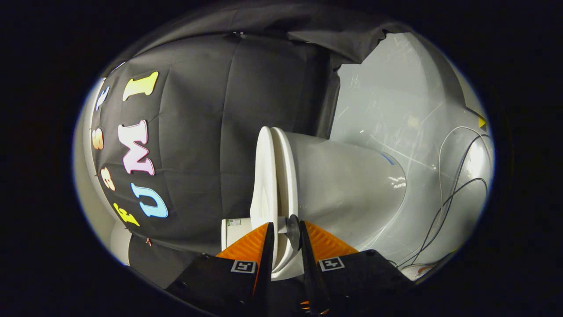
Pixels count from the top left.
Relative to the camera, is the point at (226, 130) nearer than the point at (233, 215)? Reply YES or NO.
YES
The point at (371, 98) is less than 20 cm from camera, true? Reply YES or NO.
NO
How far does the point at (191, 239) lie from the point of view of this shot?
roughly 83.0 cm
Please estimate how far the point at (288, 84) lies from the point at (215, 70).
roughly 38.0 cm
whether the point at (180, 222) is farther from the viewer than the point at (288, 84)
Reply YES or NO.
YES
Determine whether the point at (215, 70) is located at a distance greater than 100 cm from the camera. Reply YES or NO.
NO
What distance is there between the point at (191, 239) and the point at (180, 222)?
roughly 24.1 cm
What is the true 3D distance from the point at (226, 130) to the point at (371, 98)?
roughly 66.8 cm
